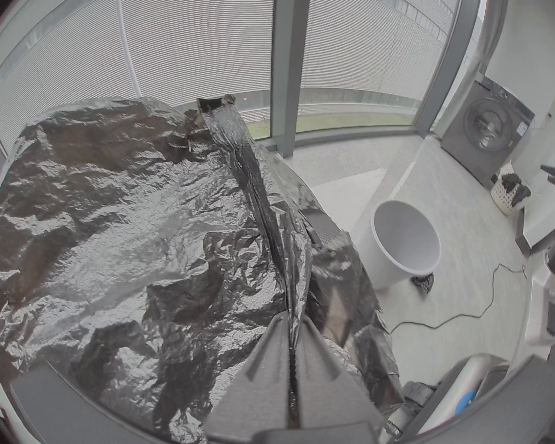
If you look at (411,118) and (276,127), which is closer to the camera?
(276,127)

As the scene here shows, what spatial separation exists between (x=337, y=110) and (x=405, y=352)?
117.9 cm

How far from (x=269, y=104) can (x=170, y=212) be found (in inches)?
32.48

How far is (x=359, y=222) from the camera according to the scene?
2.200 feet

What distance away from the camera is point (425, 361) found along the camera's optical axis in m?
0.360

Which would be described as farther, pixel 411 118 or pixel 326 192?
pixel 411 118

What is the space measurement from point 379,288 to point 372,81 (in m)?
1.107

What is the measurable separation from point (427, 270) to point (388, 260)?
0.115 meters

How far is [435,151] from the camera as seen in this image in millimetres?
1064

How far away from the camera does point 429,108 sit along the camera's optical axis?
0.973 m

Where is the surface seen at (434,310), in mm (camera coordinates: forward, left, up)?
(456, -578, -333)

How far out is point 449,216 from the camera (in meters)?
0.697

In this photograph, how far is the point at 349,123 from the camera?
3.231 feet

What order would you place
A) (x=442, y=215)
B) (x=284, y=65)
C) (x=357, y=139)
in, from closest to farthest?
(x=284, y=65) → (x=442, y=215) → (x=357, y=139)

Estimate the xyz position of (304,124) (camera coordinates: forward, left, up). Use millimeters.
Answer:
(888, -145, 542)

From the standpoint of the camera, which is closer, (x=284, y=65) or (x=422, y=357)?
(x=422, y=357)

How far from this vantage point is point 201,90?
572mm

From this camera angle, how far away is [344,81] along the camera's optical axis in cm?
73.0

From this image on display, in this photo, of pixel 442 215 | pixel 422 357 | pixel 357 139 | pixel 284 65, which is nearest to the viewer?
pixel 422 357

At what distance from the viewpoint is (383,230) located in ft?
1.657

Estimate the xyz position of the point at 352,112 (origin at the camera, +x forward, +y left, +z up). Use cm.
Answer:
(91.6, -45.3, 68.2)

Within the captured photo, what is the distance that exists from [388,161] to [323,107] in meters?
0.497

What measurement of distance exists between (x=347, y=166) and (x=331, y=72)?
494 millimetres
